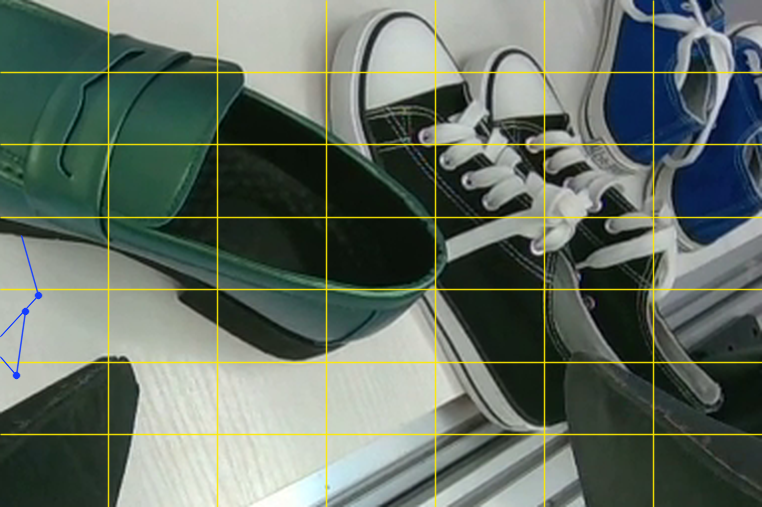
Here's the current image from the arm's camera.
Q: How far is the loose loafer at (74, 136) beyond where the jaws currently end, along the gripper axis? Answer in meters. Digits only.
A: 0.139
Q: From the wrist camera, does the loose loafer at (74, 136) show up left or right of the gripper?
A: left
